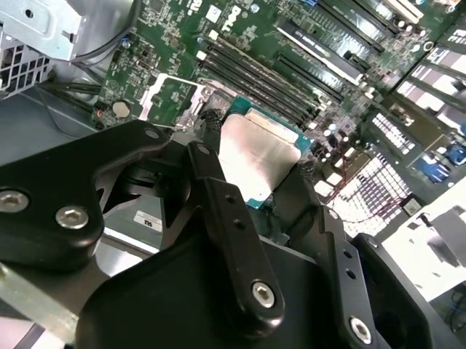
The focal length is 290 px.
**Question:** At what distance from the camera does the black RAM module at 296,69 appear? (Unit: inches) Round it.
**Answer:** 12

